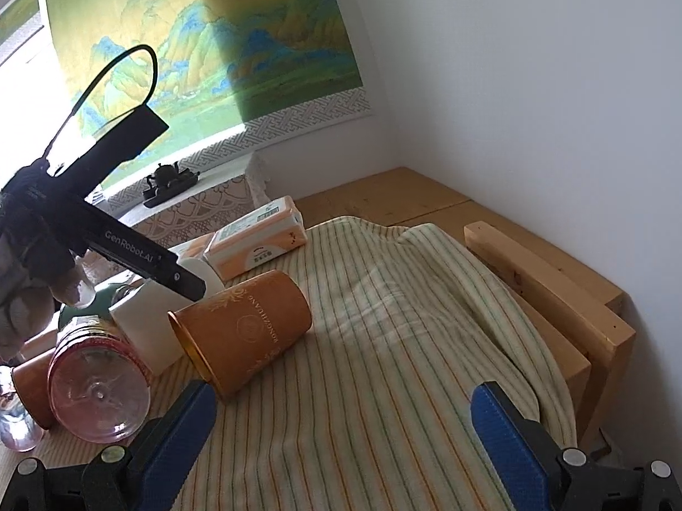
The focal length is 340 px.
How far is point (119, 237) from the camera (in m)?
0.17
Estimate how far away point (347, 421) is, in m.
0.18
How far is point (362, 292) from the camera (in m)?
0.28
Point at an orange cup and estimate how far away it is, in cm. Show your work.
Pixel: (236, 330)
Endpoints: (222, 291), (270, 362)
Apparent span = sqrt((270 - 222)**2 + (362 - 291)**2) = 86 px
True span ~ 5.6 cm
Depth = focal length * true span / apparent span = 340 * 5.6 / 86 = 22.1 cm
